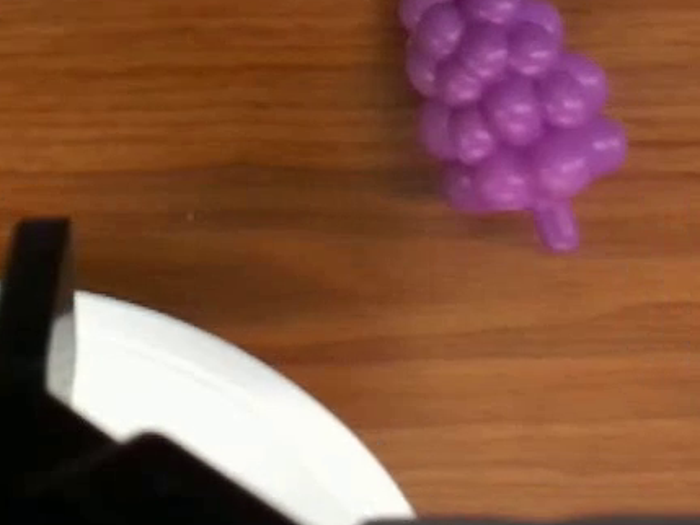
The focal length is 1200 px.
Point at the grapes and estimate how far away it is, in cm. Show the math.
Position in the image: (505, 79)
Edge pixels: (419, 116), (568, 46)
Size in pixels = sqrt((568 - 419)^2 + (116 - 46)^2) = 165 px
Physical size ≈ 3.5 cm
Distance = focal length * physical size / size in pixels = 1200 * 3.5 / 165 = 25.5 cm
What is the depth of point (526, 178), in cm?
25.2
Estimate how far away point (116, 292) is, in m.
0.317
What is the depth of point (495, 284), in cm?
30.9
